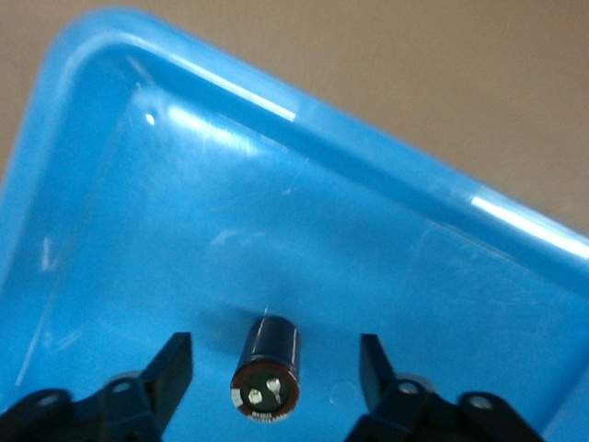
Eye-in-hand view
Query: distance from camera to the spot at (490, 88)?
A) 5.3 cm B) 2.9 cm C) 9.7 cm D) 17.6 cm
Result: D) 17.6 cm
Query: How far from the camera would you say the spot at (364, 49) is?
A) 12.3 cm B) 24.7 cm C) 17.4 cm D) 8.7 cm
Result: C) 17.4 cm
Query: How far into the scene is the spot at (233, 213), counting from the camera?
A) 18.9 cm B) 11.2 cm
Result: A) 18.9 cm
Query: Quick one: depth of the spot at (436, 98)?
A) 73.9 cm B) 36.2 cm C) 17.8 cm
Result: C) 17.8 cm
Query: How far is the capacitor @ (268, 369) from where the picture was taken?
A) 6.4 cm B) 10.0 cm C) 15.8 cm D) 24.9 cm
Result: C) 15.8 cm
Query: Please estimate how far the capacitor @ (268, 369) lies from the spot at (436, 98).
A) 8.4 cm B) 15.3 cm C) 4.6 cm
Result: B) 15.3 cm
